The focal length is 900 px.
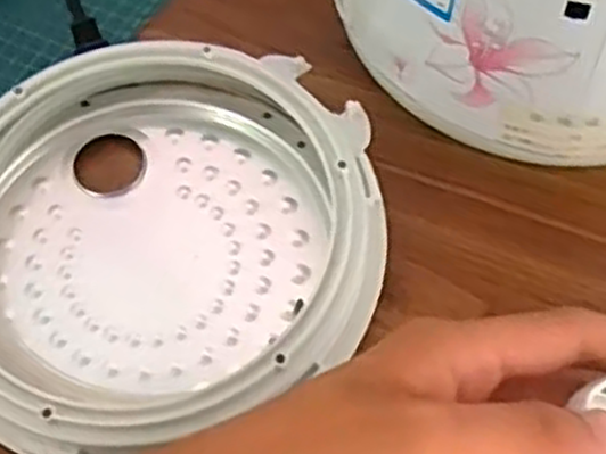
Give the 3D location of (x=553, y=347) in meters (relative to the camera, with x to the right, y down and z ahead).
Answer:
(0.069, 0.033, 0.258)

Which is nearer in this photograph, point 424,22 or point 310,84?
point 424,22

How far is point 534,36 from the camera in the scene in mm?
331

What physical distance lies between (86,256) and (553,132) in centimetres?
20.6

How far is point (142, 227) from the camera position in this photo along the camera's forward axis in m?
0.405

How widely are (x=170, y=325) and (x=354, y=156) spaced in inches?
4.27

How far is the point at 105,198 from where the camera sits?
0.412m

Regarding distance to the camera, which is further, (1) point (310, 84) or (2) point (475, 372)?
(1) point (310, 84)

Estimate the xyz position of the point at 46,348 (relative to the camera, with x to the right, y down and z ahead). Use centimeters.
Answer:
(-10.8, 5.1, 37.8)

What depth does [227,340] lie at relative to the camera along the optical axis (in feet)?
1.249

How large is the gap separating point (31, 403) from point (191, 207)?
114 mm

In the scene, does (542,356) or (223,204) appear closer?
(542,356)

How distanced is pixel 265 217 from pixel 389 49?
0.305 ft

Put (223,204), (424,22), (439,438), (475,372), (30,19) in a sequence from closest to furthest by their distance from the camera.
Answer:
(439,438) < (475,372) < (424,22) < (223,204) < (30,19)

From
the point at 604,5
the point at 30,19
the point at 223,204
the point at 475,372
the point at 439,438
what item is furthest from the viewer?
the point at 30,19

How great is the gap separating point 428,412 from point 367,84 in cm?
23.3

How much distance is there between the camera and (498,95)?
36.1cm

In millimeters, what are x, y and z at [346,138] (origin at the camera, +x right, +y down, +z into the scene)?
(20, -40, 404)

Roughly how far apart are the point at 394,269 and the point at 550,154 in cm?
8.1

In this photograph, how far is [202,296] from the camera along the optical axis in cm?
38.8

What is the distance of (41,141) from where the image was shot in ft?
1.372

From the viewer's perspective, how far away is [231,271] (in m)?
0.395

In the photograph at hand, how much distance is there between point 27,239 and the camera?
1.319ft
